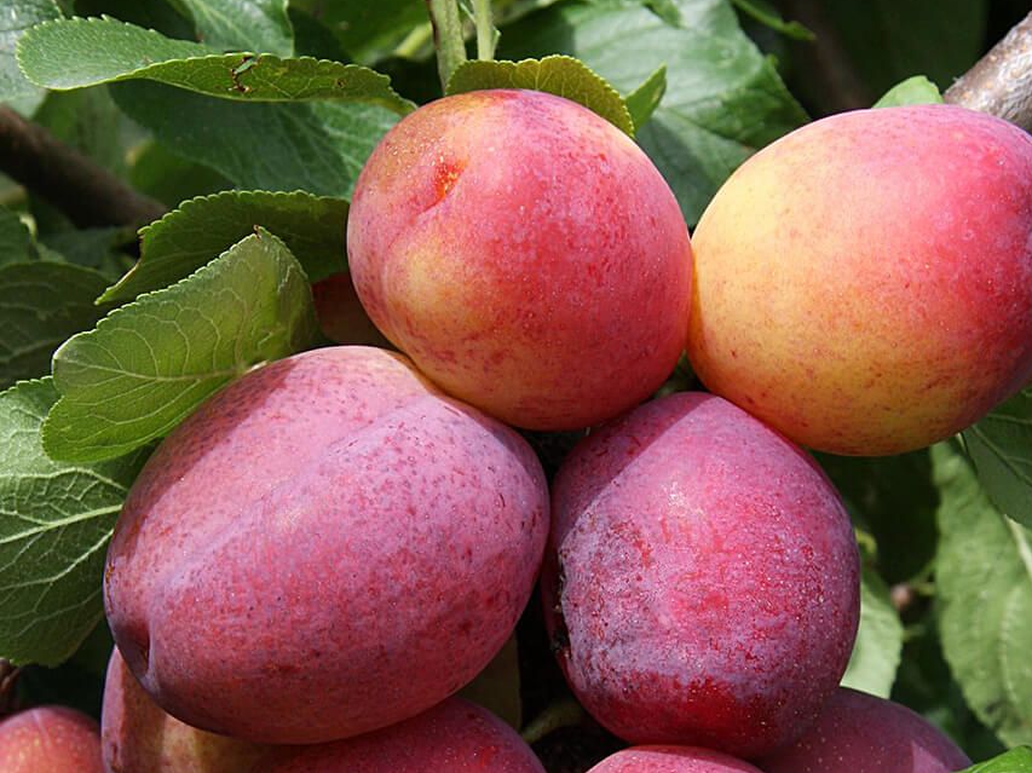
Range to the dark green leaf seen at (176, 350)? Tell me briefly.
Somewhere near 25.7 cm.
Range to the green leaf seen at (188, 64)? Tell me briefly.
Somewhere near 26.2 cm.
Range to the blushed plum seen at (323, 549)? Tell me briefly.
Somewhere near 24.4 cm.
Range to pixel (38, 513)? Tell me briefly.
Somewhere near 27.6 cm.
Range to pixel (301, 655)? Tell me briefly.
Somewhere near 24.5 cm.
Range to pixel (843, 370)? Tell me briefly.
Somewhere near 25.9 cm.
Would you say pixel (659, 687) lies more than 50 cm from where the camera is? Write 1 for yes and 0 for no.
0
